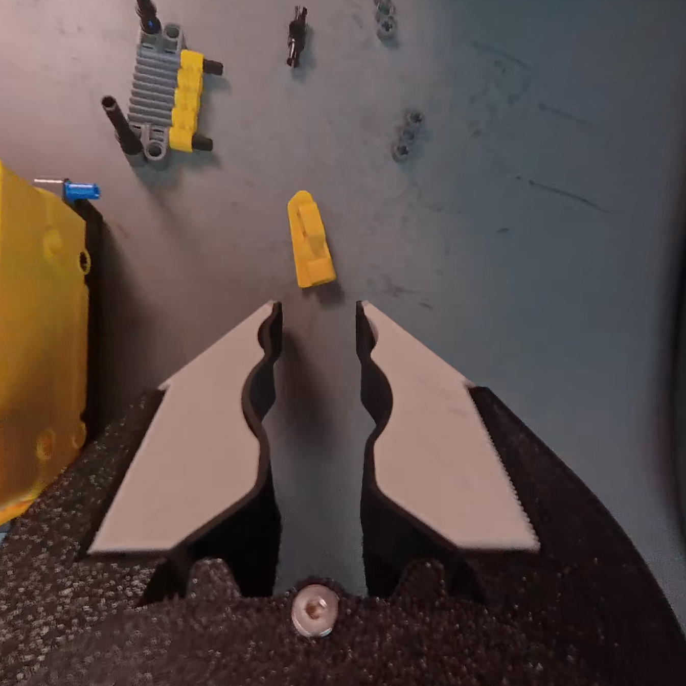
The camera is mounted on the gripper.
- the point at x=336, y=684 observed depth: 0.045 meters
- the point at x=25, y=448 camera distance: 0.086 meters
- more distant of the point at x=481, y=105 / the point at x=489, y=517: The point at x=481, y=105
- depth at the point at x=524, y=298: 0.182 meters
- line length the point at x=676, y=469 to the point at x=264, y=45: 0.252 meters
- sensor-to-point at x=676, y=469 distance: 0.186 meters
- the point at x=25, y=448 / the point at x=524, y=298 distance: 0.180 meters
